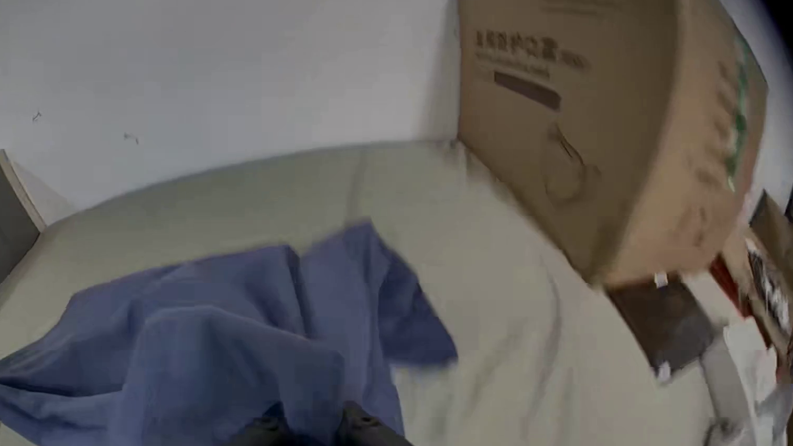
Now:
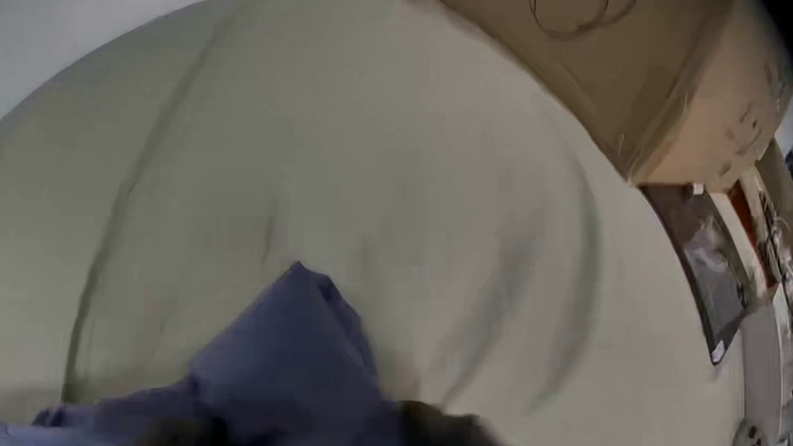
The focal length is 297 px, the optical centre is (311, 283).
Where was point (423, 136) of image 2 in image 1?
[478, 277]
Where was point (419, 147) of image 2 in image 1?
[476, 283]
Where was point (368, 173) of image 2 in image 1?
[455, 295]
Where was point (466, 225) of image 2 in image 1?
[495, 316]
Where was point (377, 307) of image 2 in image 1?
[462, 345]
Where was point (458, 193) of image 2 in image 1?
[492, 303]
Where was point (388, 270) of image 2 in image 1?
[465, 332]
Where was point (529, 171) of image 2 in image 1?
[527, 290]
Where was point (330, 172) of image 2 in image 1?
[440, 294]
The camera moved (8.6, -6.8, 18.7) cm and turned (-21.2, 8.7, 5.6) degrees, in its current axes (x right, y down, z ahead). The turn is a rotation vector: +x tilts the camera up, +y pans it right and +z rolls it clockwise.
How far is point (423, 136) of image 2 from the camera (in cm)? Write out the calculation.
Match in image 1: (478, 277)
Lens distortion: too large to triangulate
Depth: about 14.7 cm
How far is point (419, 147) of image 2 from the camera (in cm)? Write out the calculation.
Match in image 1: (476, 283)
Lens distortion: too large to triangulate
Depth: about 14.4 cm
